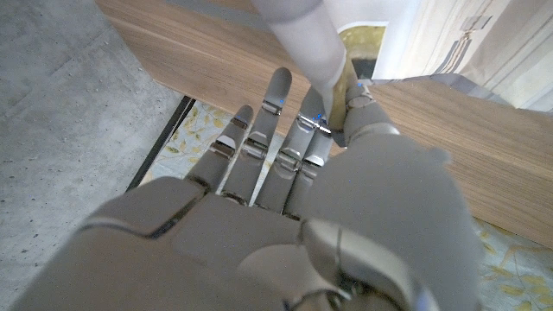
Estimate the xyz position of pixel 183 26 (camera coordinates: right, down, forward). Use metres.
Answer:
(-0.172, -0.224, 0.342)

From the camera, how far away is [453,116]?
25.3cm

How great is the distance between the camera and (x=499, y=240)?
0.364m

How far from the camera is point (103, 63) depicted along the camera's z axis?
448 millimetres

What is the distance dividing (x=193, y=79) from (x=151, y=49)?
0.106 metres

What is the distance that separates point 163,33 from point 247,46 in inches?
7.87

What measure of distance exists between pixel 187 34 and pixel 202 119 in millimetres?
239

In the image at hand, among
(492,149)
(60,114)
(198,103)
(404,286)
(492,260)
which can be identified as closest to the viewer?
(404,286)

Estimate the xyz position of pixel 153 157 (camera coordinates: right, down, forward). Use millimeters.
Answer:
(-348, -12, 527)

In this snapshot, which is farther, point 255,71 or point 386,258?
point 255,71

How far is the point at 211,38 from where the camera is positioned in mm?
335

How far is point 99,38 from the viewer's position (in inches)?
16.77

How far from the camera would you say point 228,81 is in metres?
0.413

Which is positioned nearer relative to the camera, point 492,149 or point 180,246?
point 180,246

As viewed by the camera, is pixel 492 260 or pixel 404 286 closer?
pixel 404 286

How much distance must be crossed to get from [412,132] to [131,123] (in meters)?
0.696

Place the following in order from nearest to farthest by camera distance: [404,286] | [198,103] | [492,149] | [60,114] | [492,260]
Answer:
[404,286] → [492,149] → [492,260] → [60,114] → [198,103]

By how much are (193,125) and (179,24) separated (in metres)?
0.258

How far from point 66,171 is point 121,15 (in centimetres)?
35.7

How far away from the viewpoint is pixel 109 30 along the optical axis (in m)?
0.437

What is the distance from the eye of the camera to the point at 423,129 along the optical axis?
0.289m

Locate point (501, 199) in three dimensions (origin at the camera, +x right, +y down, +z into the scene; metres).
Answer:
(0.379, 0.058, 0.329)

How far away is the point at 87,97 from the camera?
444 mm
